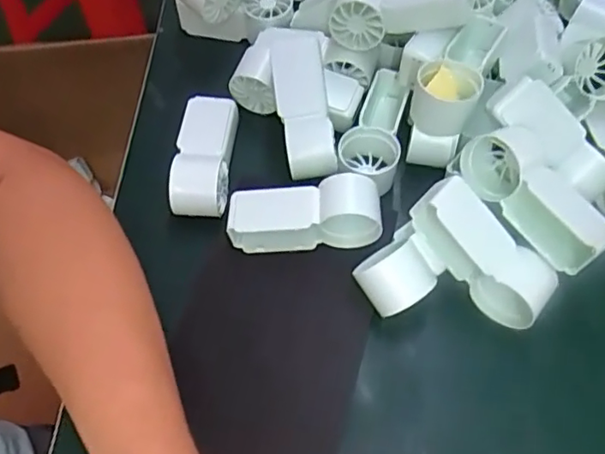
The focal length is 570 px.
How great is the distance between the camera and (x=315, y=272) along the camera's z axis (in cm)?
36.6

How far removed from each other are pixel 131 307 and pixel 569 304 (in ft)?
0.830

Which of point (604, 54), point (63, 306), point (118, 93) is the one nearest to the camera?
point (63, 306)

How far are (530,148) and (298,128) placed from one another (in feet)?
0.478

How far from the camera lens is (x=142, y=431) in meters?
0.244

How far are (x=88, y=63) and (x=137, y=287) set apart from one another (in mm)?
714

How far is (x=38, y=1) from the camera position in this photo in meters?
1.054

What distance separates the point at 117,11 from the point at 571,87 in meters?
0.826

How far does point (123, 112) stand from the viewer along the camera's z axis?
3.111ft

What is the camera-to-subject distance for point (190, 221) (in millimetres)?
385

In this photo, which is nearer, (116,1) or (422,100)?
(422,100)

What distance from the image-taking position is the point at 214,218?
1.247 feet

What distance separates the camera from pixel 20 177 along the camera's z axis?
327 millimetres

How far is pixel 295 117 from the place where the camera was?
0.383 metres

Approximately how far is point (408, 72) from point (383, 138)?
5.0cm

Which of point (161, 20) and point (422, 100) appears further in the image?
point (161, 20)

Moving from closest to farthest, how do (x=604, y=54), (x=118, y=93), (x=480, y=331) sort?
(x=480, y=331)
(x=604, y=54)
(x=118, y=93)

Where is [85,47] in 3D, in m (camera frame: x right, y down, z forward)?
(-0.341, -0.282, 0.902)

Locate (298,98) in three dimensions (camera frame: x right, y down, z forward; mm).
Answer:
(-3, -86, 387)

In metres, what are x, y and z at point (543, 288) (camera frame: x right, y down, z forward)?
(0.137, 0.035, 0.326)

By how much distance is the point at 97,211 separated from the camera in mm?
334

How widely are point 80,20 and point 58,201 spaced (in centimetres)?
81.5

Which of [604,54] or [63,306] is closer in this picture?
[63,306]
